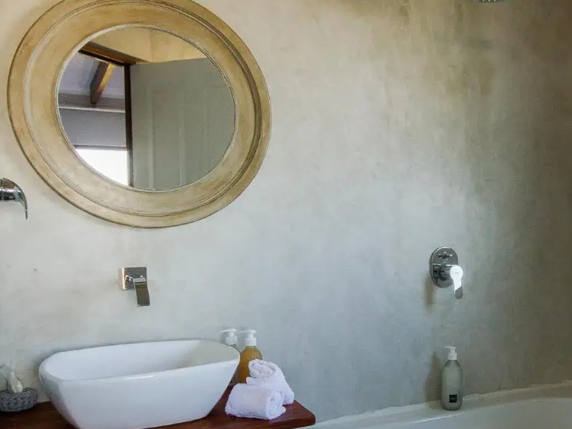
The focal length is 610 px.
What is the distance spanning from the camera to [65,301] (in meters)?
1.83

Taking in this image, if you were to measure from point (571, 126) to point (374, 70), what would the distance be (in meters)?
0.92

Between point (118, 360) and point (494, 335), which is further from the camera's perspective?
point (494, 335)

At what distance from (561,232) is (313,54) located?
1.24m

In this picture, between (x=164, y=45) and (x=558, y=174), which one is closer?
(x=164, y=45)

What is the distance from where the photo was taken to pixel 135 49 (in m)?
1.93

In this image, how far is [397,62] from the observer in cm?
221

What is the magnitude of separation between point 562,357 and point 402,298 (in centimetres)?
81

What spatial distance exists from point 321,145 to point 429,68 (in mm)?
531

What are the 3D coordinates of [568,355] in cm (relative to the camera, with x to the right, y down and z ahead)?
(118, 59, 238)

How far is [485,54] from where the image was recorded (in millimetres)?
2325

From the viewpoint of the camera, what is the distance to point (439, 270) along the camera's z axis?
2187 millimetres

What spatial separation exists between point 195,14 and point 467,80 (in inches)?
39.7

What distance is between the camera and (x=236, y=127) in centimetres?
201

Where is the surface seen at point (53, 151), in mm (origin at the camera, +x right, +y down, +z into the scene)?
(-624, -166, 1838)

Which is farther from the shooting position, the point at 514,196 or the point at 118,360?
the point at 514,196

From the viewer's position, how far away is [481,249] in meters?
2.29

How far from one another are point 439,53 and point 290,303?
3.52 ft

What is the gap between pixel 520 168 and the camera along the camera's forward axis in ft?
7.71

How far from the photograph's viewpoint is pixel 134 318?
1880 mm

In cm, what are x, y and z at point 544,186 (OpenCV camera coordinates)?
(106, -12, 238)
